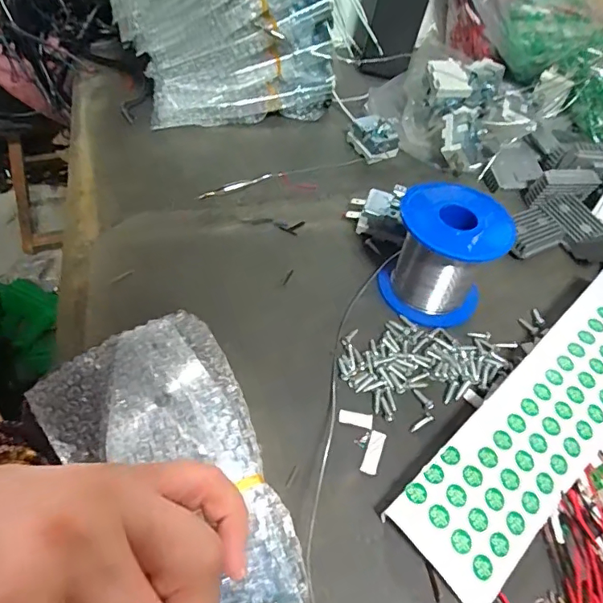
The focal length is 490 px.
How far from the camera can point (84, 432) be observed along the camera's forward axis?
23.3 cm

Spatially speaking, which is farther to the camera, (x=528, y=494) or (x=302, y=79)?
(x=302, y=79)

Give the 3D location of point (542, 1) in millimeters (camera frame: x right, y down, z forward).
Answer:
(239, -299, 473)

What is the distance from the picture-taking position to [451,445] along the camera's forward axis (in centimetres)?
24.2

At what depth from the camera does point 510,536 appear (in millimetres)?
225

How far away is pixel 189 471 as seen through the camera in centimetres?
19.1

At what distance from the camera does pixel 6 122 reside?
85.7 cm

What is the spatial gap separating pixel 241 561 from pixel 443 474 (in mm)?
103

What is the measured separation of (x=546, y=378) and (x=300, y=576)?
0.551ft

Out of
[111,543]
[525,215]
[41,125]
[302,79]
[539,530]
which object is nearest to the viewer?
[111,543]

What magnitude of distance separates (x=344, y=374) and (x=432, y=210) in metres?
0.11

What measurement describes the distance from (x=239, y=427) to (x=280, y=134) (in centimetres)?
28.6

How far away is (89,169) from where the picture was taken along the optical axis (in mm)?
363

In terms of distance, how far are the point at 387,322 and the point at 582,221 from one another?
0.612ft

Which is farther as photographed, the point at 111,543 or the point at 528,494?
the point at 528,494

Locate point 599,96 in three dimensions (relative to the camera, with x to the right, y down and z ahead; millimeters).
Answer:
(282, -194, 456)

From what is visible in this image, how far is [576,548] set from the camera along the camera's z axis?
23.0 cm

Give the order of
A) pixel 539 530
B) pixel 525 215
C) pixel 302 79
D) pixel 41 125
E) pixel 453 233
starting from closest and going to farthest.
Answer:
pixel 539 530, pixel 453 233, pixel 525 215, pixel 302 79, pixel 41 125

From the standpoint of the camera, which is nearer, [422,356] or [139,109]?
[422,356]

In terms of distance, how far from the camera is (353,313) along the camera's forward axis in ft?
1.00

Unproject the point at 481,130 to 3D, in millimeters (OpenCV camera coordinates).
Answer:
(149, -142, 400)

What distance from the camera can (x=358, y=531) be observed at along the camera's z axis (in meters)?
0.23

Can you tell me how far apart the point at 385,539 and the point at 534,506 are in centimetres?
7.1
